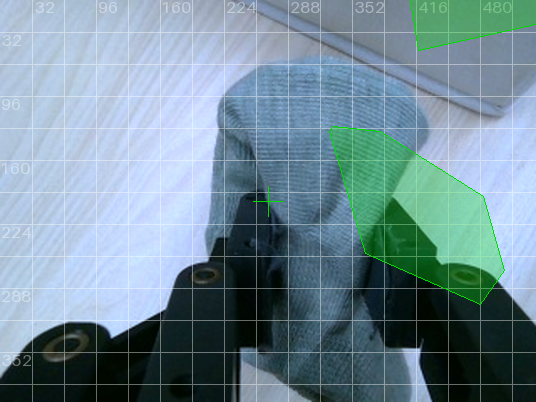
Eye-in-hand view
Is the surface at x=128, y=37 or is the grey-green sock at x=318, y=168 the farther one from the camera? surface at x=128, y=37
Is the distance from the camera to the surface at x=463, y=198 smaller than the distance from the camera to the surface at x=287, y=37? Yes
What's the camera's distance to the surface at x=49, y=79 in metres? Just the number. 0.241
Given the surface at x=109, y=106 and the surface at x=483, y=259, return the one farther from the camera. surface at x=109, y=106
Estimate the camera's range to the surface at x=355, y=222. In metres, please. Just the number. 0.091
